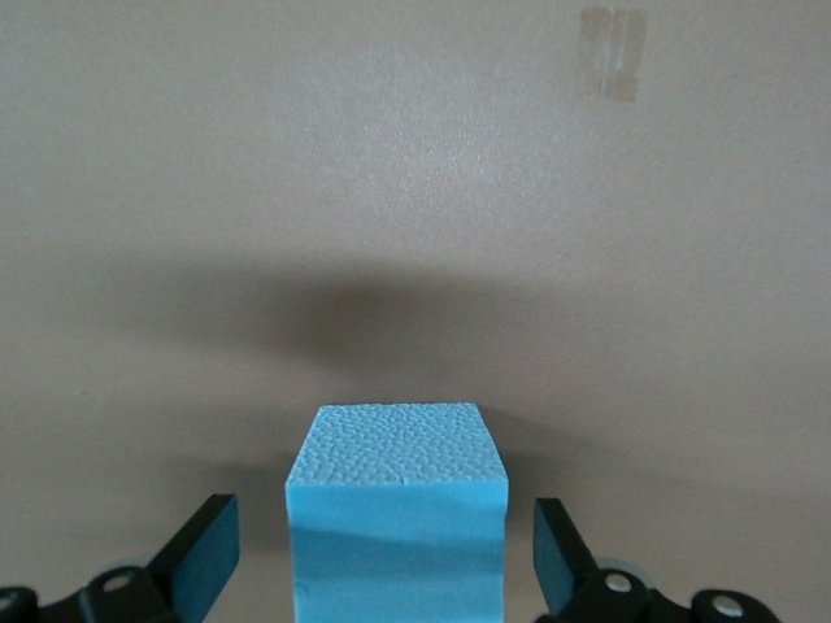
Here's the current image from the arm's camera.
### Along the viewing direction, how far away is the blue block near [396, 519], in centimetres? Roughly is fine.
13 centimetres

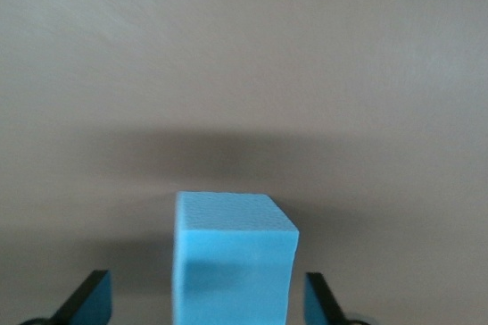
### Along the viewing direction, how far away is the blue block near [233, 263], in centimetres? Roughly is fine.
16 centimetres

